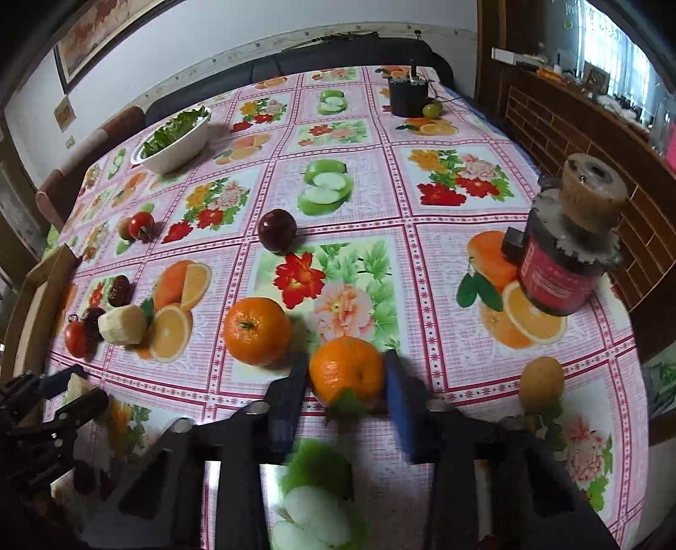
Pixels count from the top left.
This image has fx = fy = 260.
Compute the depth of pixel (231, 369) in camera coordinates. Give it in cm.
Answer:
13.4
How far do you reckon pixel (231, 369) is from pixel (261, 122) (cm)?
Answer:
38.1
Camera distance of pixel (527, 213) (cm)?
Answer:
16.8
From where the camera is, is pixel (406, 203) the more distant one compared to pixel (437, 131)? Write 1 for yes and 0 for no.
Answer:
0
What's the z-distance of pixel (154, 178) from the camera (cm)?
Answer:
30.6
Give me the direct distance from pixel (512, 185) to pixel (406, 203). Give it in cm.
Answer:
10.7
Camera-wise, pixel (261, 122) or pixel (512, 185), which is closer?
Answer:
pixel (512, 185)
